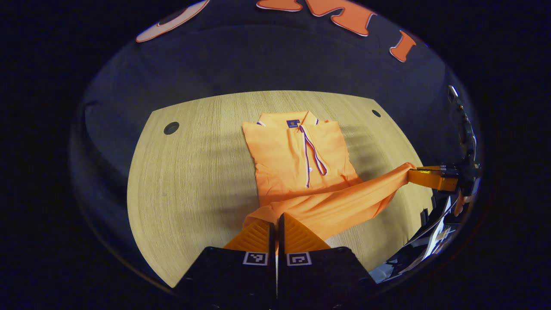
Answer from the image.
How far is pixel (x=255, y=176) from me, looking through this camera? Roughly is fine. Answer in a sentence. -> Pixel (x=255, y=176) sits about 29 centimeters away.
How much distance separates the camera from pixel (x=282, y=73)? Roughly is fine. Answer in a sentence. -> I'd say 39 centimeters.
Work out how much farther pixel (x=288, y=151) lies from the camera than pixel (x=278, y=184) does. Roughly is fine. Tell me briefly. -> Looks like 5 centimeters.
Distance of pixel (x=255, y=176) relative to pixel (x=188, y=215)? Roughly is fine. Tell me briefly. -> Approximately 18 centimeters.
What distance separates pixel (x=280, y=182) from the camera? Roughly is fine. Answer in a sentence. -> The depth is 29 centimeters.
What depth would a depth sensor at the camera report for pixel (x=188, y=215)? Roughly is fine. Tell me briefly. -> Around 22 centimeters.
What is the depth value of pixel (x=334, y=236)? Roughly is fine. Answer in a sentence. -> It's 23 centimeters away.
